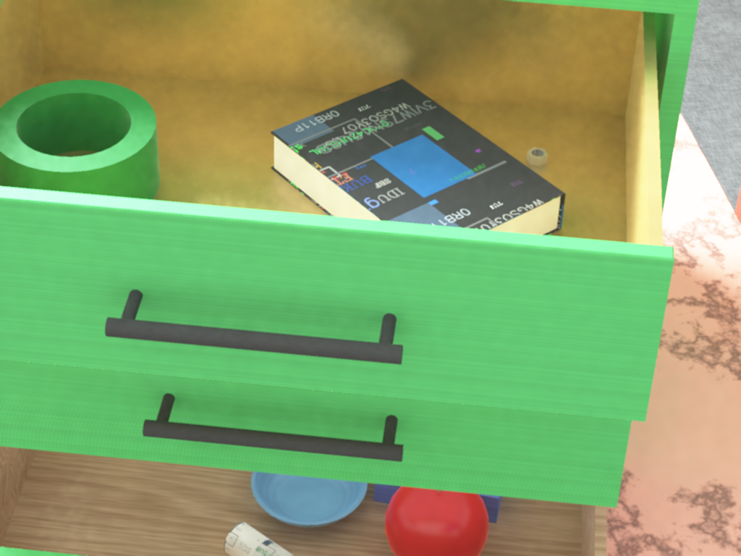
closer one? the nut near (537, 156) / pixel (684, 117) the nut near (537, 156)
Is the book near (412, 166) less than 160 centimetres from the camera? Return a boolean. true
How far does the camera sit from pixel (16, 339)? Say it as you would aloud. one hundred two centimetres
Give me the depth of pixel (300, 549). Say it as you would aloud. one hundred twenty-nine centimetres
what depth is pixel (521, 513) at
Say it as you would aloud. one hundred thirty-three centimetres
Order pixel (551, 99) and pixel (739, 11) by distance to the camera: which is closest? pixel (551, 99)
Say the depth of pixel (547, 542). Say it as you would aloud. one hundred thirty-one centimetres
